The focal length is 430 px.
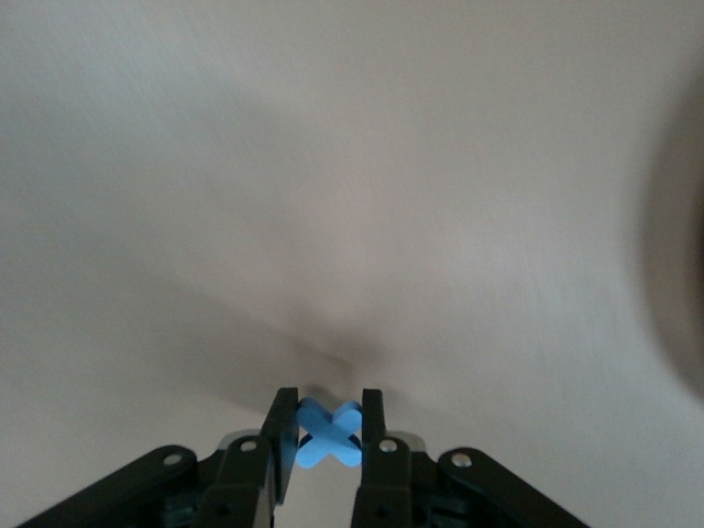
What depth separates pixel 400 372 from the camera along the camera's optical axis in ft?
0.552

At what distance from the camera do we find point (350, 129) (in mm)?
156

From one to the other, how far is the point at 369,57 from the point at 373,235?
64 mm

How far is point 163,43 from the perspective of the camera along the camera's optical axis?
0.151 metres

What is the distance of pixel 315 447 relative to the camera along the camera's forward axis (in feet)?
0.473

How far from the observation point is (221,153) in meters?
0.156

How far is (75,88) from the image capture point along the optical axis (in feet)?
0.501

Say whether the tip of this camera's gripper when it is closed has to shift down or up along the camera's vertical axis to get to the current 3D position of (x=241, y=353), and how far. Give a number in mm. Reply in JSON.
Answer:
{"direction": "up", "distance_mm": 29}

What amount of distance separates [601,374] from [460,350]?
0.058 m

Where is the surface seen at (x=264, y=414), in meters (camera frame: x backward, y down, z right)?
(-0.170, 0.058, -0.036)

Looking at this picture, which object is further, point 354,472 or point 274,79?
point 354,472

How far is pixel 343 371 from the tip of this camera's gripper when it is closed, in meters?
0.023

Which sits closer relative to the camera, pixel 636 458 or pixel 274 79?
pixel 274 79

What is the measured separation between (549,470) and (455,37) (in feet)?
0.568

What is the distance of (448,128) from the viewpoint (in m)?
0.156

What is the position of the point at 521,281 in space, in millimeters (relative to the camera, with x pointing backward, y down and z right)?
(-164, 5, 64)

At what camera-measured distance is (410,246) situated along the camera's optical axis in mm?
162

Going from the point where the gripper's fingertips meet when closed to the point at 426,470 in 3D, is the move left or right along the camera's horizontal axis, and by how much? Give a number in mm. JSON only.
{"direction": "right", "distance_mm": 29}

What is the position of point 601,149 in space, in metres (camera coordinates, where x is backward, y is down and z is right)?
(-0.157, -0.045, 0.091)

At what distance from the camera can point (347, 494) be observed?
0.175 meters

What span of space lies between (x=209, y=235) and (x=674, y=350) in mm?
188

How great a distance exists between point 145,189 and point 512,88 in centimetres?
14.0

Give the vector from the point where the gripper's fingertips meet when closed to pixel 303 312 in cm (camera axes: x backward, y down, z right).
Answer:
(0.0, -4.5, -1.0)

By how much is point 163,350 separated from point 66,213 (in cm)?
6.3
